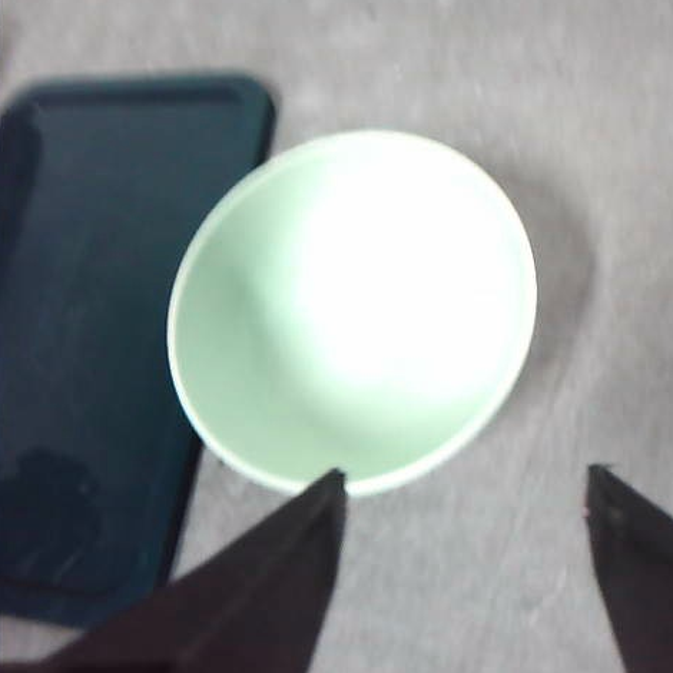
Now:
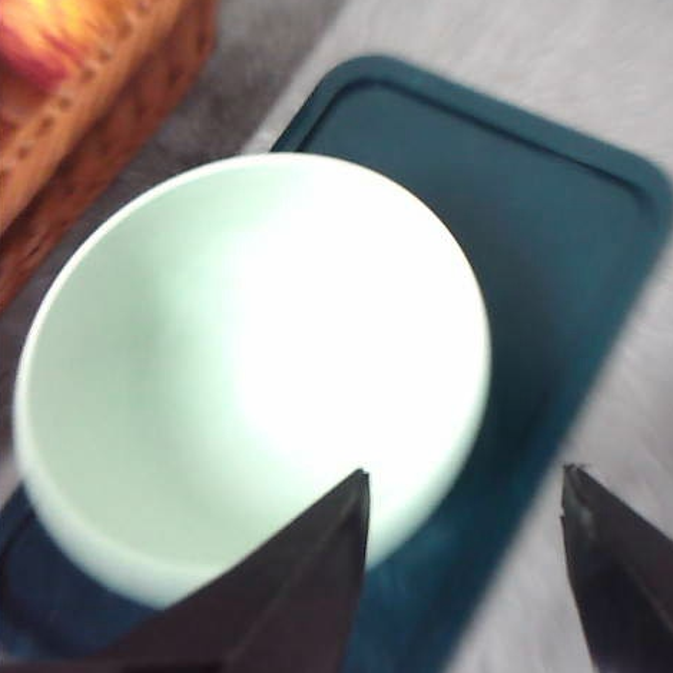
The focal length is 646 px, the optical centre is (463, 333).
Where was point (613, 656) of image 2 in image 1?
on the gripper
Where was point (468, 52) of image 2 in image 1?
[104, 58]
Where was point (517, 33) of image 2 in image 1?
[135, 30]
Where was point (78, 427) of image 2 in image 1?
out of view
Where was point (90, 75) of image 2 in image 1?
out of view
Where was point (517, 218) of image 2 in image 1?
[163, 155]
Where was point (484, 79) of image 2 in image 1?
[120, 72]
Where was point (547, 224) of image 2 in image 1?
[184, 150]
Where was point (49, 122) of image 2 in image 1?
out of view
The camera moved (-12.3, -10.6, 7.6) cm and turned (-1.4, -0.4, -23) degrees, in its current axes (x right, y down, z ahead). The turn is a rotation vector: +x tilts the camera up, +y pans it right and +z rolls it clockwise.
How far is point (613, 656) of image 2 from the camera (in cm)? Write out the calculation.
Match in image 1: it moves with the camera, so can't triangulate
Depth ≈ 9.4 cm
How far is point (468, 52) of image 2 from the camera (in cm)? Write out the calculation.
Match in image 1: (104, 58)
Lens distortion: small
Corrected for the turn = (104, 58) rotated by (1.4, 0.4, 23) degrees = (245, -79)
Shift in x = 245 - 468 = -223 px
Pixels from centre = 245 - 463 = -218 px
Depth = (focal length × move right - pixels from centre × move ahead) / shift = (646 × (-12.3) - (-218) × 7.6) / (-223) = (-7945.8 - (-1656.8)) / (-223) = -6289 / (-223) = 28.2 cm
